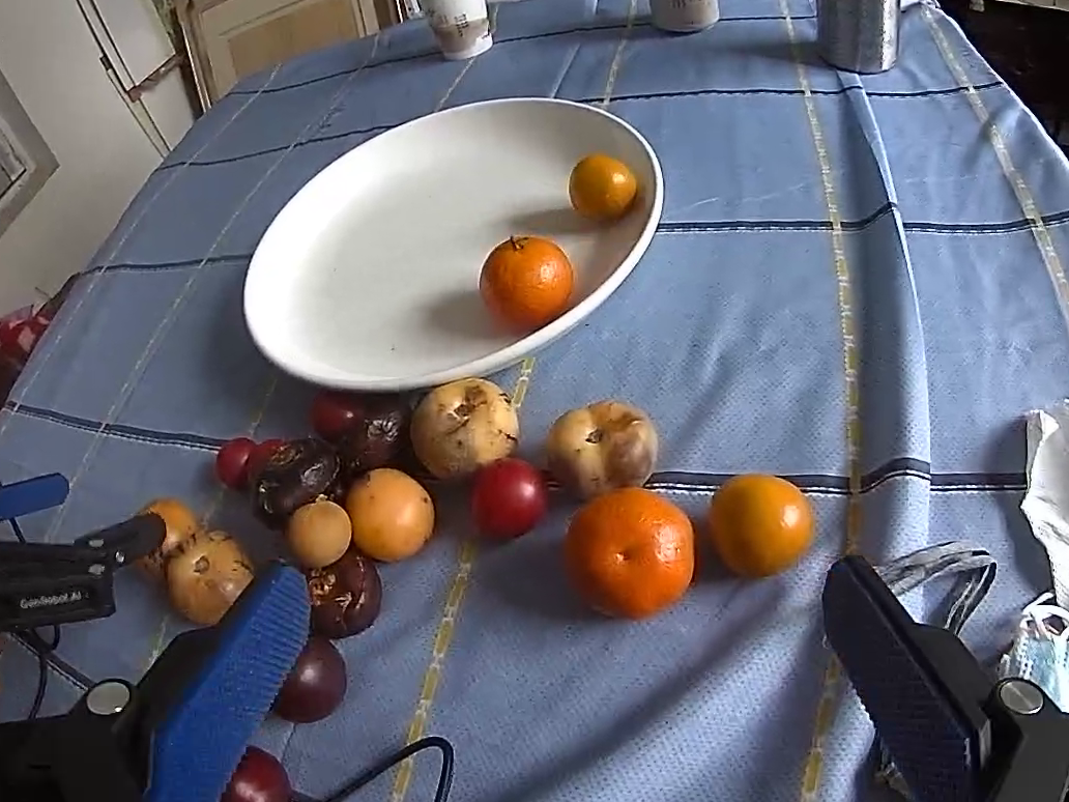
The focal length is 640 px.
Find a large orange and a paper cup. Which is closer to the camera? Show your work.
Large orange: pixel (630, 553), depth: about 20.8 cm
Paper cup: pixel (456, 11), depth: about 54.7 cm
Compare the depths: 20.8 < 54.7
Closer to the camera: large orange
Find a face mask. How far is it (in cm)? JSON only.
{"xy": [1051, 662], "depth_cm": 14.8}
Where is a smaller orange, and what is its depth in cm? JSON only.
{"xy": [761, 524], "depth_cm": 21.0}
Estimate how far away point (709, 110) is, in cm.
43.3
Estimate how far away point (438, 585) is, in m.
0.255
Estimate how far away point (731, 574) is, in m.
0.232
